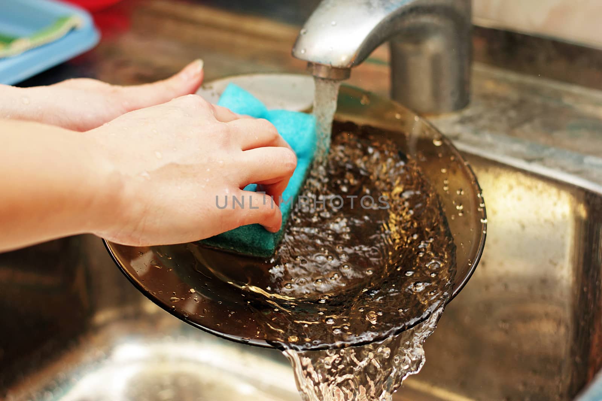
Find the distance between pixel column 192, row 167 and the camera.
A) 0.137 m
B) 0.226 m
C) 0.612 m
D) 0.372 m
D
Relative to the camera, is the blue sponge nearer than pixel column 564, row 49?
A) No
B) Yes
B
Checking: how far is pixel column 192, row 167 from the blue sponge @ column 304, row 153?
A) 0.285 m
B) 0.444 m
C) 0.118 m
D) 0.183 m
C
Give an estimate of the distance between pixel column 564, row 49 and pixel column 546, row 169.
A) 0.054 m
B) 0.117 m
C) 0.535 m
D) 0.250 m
B
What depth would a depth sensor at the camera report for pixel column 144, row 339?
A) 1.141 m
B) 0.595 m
B
